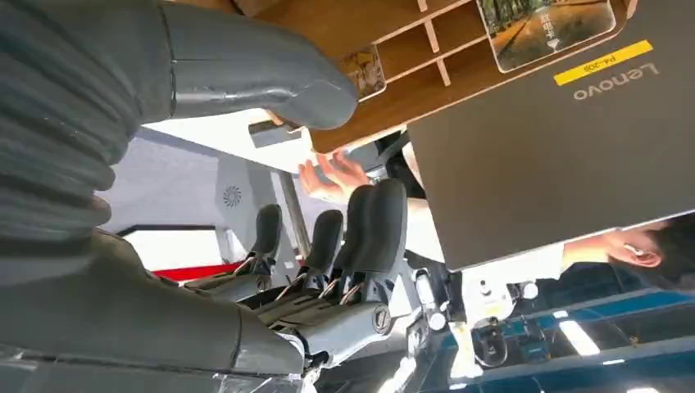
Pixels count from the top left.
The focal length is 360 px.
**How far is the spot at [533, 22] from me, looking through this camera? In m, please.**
0.172 meters

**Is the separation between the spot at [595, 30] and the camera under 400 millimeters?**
yep

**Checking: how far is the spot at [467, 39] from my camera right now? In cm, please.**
18.3 centimeters

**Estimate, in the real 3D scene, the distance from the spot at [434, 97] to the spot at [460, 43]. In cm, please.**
3.2 centimeters

